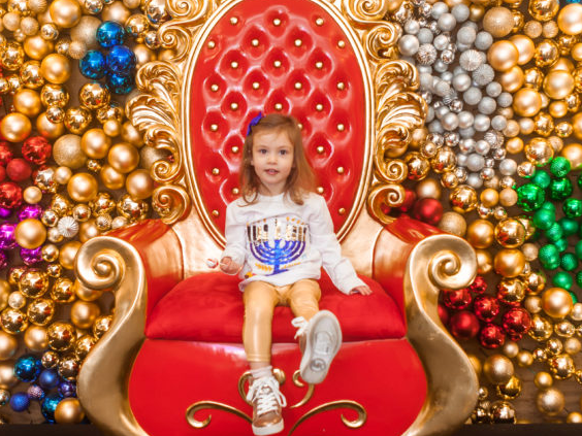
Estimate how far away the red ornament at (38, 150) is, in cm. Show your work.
Endpoints: (21, 150), (51, 150)
Real span ~ 12.4 cm
Span in the image = 51 - 21 = 30 px
Focal length ~ 570 px
Distance from the camera = focal length * real span / span in the image = 570 * 12.4 / 30 = 235.6 cm
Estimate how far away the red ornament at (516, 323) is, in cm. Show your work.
Endpoints: (516, 305), (516, 340)
Real span ~ 14.0 cm
Span in the image = 340 - 305 = 35 px
Distance from the camera = focal length * real span / span in the image = 570 * 14.0 / 35 = 228.0 cm
